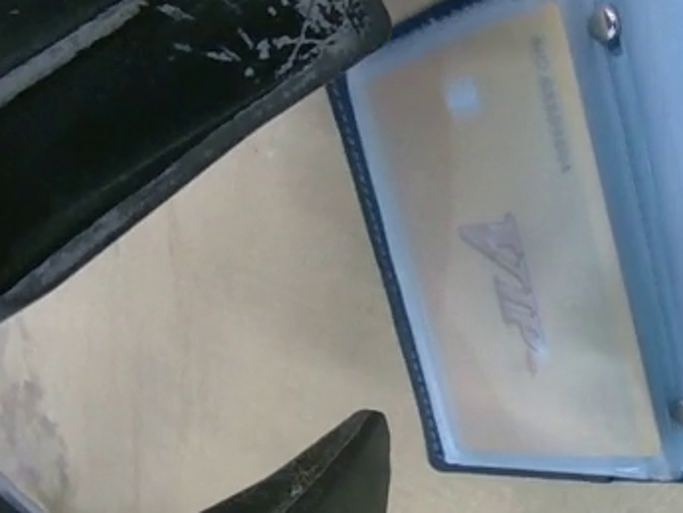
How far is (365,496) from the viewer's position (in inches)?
4.92

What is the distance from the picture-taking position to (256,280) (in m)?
0.27

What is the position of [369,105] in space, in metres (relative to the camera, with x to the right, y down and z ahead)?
(0.007, -0.033, 0.198)

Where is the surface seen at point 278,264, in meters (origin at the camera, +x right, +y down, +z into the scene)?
(-0.017, 0.003, 0.261)

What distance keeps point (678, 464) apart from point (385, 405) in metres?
0.10

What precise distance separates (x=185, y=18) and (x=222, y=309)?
0.532 ft

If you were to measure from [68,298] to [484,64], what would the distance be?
0.27 meters

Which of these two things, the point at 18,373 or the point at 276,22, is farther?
the point at 18,373

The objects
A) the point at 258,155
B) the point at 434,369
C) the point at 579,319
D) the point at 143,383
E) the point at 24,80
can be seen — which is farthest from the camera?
the point at 143,383

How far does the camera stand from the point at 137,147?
0.14 meters

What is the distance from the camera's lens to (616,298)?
152 millimetres

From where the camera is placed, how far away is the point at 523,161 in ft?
0.54

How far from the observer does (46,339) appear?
429 mm

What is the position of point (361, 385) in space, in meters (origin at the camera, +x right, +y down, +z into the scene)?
(0.006, 0.036, 0.241)

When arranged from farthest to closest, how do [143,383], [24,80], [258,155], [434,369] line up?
[143,383] → [258,155] → [434,369] → [24,80]

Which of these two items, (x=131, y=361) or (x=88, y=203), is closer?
(x=88, y=203)

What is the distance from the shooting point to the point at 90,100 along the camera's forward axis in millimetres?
139

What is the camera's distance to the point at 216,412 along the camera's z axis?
31.3 cm

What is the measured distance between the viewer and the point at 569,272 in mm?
160

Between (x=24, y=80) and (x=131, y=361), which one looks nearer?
(x=24, y=80)

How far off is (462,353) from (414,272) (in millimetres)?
22

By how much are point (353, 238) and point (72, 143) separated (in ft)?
0.32

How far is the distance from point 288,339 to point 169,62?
0.447 feet
